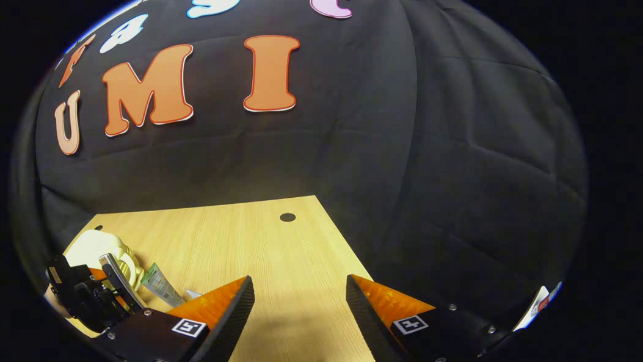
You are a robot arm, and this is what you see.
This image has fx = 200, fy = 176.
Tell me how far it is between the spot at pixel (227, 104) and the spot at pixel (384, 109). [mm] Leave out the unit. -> 548
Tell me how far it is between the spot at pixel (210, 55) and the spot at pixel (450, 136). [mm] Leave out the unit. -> 829
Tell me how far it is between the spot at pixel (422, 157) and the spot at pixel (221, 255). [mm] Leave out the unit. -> 762
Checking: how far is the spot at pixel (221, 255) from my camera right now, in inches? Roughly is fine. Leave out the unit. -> 18
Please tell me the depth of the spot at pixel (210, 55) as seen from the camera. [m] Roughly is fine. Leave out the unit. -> 0.42
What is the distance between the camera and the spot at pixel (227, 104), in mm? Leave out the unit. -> 530
